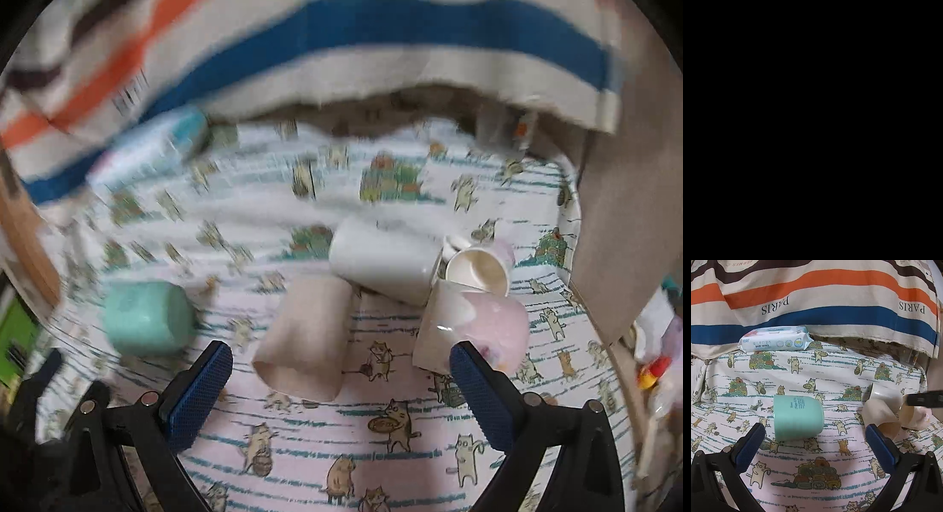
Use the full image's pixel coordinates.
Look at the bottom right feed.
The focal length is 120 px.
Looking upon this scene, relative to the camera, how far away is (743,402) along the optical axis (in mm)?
330

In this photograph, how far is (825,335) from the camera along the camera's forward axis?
385 millimetres

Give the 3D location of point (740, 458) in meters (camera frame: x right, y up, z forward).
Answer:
(-0.051, -0.049, 0.056)

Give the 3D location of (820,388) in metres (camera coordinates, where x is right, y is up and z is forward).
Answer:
(0.011, -0.009, 0.372)

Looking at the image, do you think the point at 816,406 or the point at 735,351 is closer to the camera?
the point at 816,406

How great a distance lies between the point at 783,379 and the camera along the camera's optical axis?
33.9cm

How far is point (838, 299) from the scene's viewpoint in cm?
29.6

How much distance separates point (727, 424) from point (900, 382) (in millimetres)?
605

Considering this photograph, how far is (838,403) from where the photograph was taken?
37.7 cm

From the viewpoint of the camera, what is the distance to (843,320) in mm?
336

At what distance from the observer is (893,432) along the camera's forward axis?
21.9 centimetres

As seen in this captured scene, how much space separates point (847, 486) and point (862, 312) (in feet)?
1.437

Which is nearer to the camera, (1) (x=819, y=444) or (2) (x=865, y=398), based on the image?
(1) (x=819, y=444)

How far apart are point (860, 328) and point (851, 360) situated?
11.1 cm

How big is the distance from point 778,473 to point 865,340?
1.834ft

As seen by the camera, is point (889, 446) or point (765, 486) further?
point (765, 486)

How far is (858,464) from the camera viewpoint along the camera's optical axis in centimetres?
17.9
